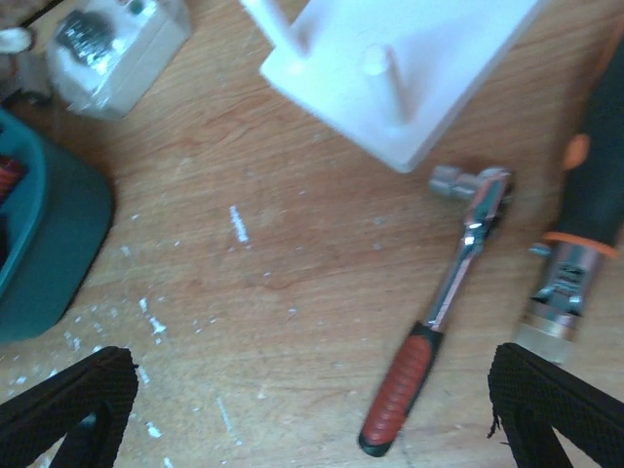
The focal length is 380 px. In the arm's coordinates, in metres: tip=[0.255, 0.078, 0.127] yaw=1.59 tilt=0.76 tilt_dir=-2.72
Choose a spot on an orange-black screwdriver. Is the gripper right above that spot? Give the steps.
Orange-black screwdriver: at (575, 224)
Going straight down, the gripper lands at: (392, 338)
Gap right in the picture ≈ 0.084 m
Gap up in the picture ≈ 0.049 m
Picture right, in the arm's axes = (cos(yaw), sin(yaw)) = (cos(1.59), sin(1.59)) = (-0.019, 1.000)
Picture up, in the arm's axes = (-sin(yaw), cos(yaw)) = (-1.000, -0.019)
Move = gap right × picture right + gap up × picture up = 0.084 × (-0.019, 1.000) + 0.049 × (-1.000, -0.019) = (-0.051, 0.083) m
Goal = tip + move = (0.255, 0.078) + (-0.051, 0.083) = (0.204, 0.161) m
Length of the move = √((-0.051)² + 0.083²) = 0.097 m
Lined up (within 0.02 m)? 0.097 ≥ 0.02, so no
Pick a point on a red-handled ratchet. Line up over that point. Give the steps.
Red-handled ratchet: at (439, 322)
Going straight down, the gripper lands at: (392, 338)
Gap right in the picture ≈ 0.025 m
Gap up in the picture ≈ 0.009 m
Picture right, in the arm's axes = (cos(yaw), sin(yaw)) = (cos(1.59), sin(1.59)) = (-0.019, 1.000)
Picture up, in the arm's axes = (-sin(yaw), cos(yaw)) = (-1.000, -0.019)
Move = gap right × picture right + gap up × picture up = 0.025 × (-0.019, 1.000) + 0.009 × (-1.000, -0.019) = (-0.009, 0.025) m
Goal = tip + move = (0.255, 0.078) + (-0.009, 0.025) = (0.246, 0.103) m
Length of the move = √((-0.009)² + 0.025²) = 0.027 m
Lined up to begin with (within 0.02 m)? 0.027 ≥ 0.02, so no
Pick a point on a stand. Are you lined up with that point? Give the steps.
Stand: at (409, 68)
Going straight down, the gripper lands at: (392, 338)
Gap right in the picture ≈ 0.020 m
Gap up in the picture ≈ 0.145 m
Picture right, in the arm's axes = (cos(yaw), sin(yaw)) = (cos(1.59), sin(1.59)) = (-0.019, 1.000)
Picture up, in the arm's axes = (-sin(yaw), cos(yaw)) = (-1.000, -0.019)
Move = gap right × picture right + gap up × picture up = 0.020 × (-0.019, 1.000) + 0.145 × (-1.000, -0.019) = (-0.145, 0.017) m
Goal = tip + move = (0.255, 0.078) + (-0.145, 0.017) = (0.110, 0.095) m
Length of the move = √((-0.145)² + 0.017²) = 0.146 m
Lined up (within 0.02 m)? 0.146 ≥ 0.02, so no
